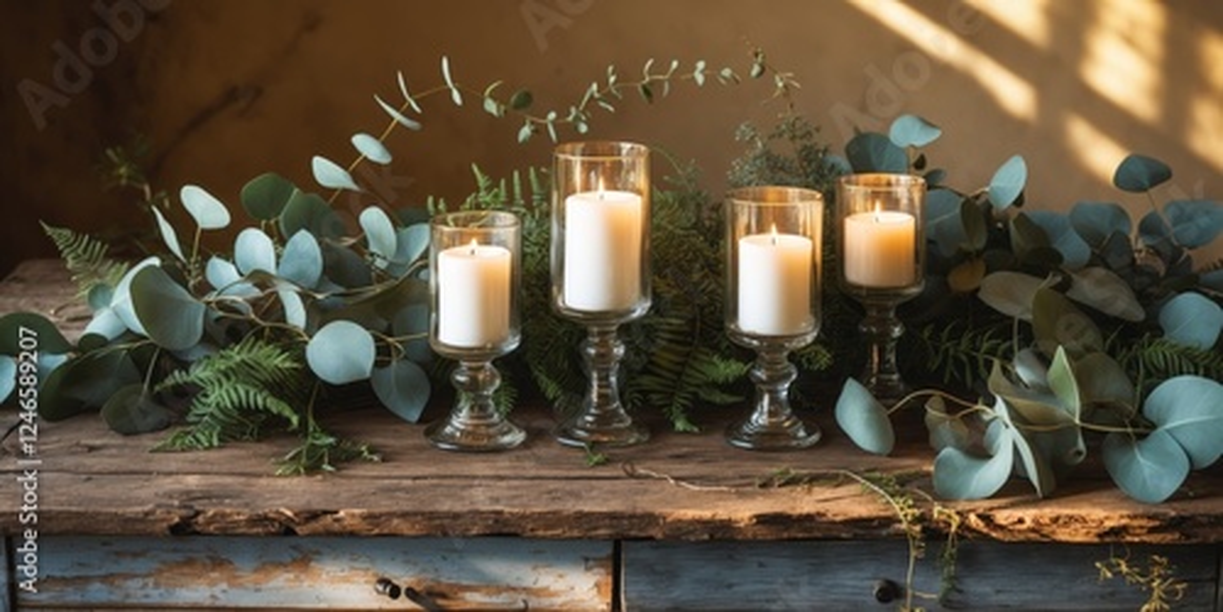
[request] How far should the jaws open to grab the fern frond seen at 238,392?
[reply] approximately 0.08 m
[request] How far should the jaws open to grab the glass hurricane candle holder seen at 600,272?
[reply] approximately 0.08 m
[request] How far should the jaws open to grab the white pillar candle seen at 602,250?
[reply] approximately 0.06 m
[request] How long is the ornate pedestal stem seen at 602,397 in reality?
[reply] approximately 0.10 m
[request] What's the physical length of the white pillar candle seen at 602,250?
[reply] approximately 0.10 m
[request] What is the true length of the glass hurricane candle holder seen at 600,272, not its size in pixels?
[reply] approximately 0.26 m
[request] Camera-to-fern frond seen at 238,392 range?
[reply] approximately 2.29 m
